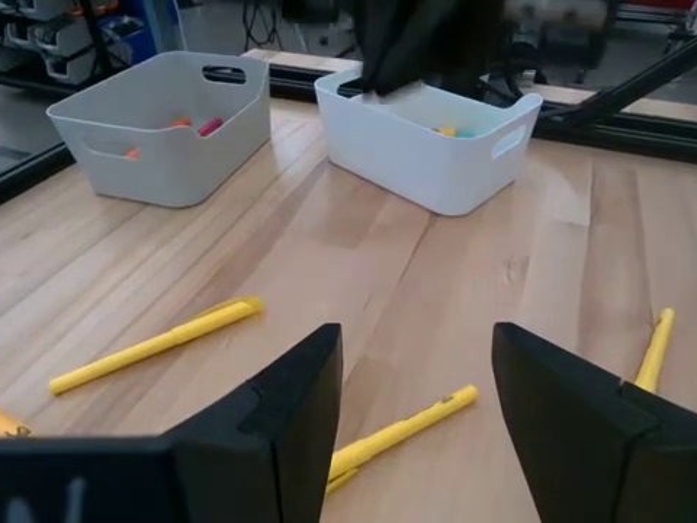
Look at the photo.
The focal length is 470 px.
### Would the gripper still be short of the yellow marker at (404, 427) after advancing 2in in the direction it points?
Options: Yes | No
Yes

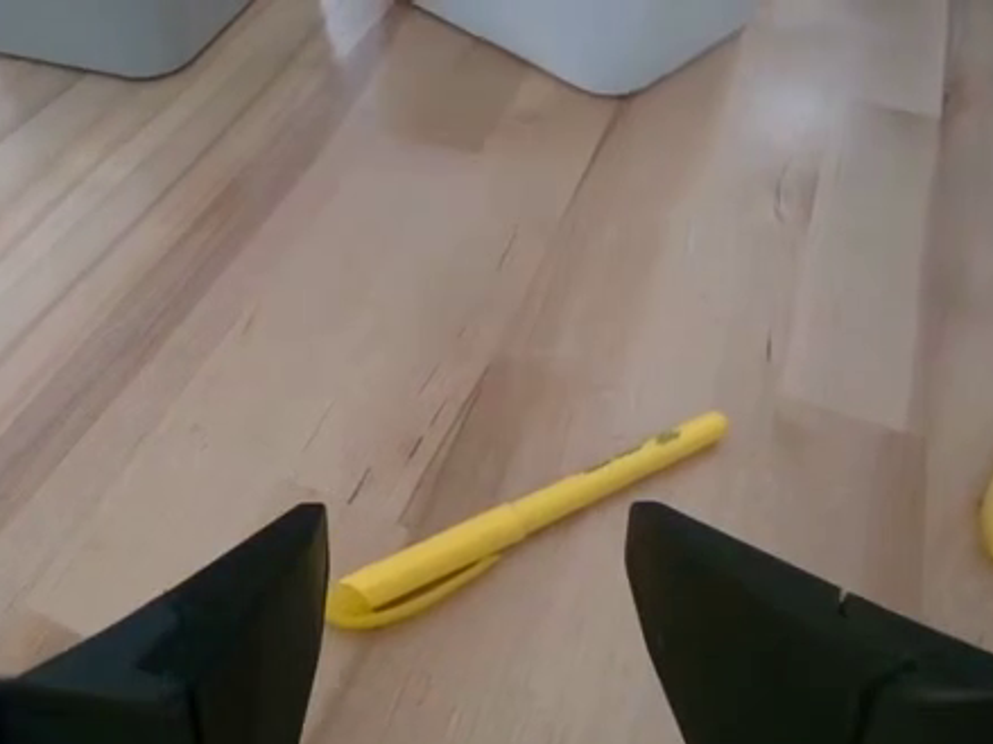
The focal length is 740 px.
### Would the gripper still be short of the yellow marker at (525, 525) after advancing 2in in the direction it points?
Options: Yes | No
Yes

